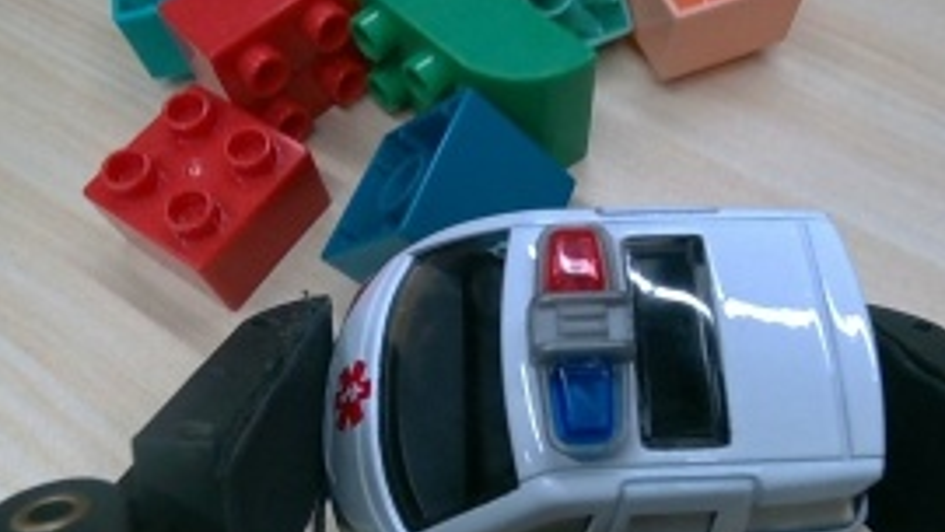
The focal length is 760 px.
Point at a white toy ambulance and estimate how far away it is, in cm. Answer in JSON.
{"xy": [603, 425], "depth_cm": 6.8}
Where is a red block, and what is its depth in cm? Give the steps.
Pixel: (208, 190)
Edges: (144, 130), (286, 250)
Size in pixels = sqrt((286 - 144)^2 + (250 - 130)^2) = 186 px
True size: about 3.5 cm
Depth = focal length * true size / size in pixels = 760 * 3.5 / 186 = 14.3 cm
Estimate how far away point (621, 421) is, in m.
0.069
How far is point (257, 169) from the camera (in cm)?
14.3
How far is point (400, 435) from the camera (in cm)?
7.8
